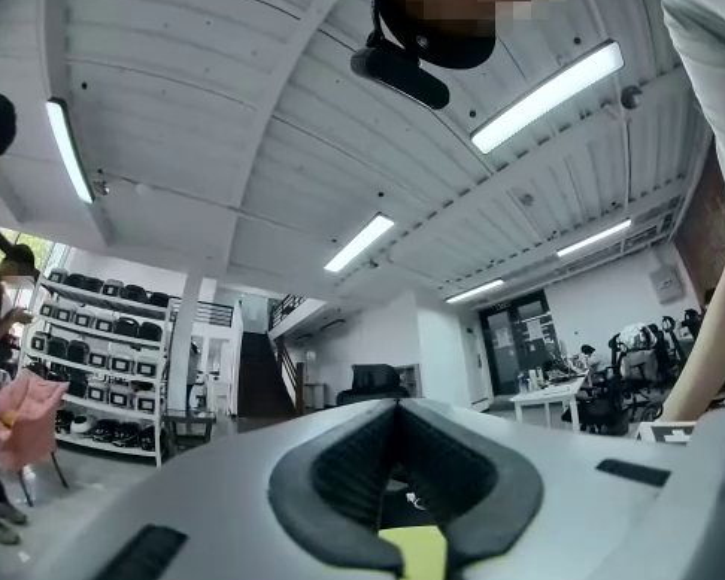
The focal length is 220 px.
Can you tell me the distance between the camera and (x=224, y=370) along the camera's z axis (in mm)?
5613

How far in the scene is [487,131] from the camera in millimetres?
1124

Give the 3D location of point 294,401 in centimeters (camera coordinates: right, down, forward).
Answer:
(-162.6, 258.7, 493.4)

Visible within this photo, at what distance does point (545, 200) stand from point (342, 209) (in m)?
2.405

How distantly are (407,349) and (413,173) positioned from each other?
117.86 inches

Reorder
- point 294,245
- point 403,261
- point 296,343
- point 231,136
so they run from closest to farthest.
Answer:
point 231,136 < point 294,245 < point 403,261 < point 296,343

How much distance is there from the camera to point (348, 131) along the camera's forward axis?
1550 mm

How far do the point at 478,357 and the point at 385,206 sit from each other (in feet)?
13.536

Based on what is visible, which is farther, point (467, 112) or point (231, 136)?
point (231, 136)

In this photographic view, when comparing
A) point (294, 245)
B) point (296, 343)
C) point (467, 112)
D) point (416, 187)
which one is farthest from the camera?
point (296, 343)

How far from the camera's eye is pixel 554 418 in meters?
2.487

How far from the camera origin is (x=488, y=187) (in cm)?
189.9

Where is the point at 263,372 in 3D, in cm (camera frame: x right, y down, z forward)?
(-234.3, 189.4, 499.8)

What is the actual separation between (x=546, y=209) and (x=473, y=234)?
1.030m

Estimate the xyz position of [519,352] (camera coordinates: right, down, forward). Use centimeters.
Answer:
(352.9, 144.6, 427.4)

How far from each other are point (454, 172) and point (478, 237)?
1301 mm

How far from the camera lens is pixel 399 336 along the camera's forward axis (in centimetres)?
414.6

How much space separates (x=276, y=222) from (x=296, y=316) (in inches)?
119.32

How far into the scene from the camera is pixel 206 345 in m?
6.200

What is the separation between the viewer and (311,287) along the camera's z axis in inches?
156.09

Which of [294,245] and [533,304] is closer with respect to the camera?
[294,245]

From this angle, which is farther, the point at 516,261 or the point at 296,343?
the point at 296,343

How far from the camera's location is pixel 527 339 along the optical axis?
4208mm
